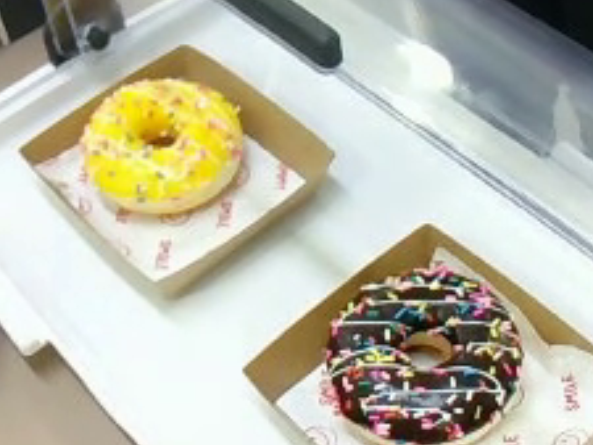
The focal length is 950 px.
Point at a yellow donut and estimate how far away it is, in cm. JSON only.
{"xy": [164, 138], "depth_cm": 55.5}
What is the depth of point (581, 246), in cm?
30.1
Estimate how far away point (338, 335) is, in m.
0.447
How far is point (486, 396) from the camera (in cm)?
42.1
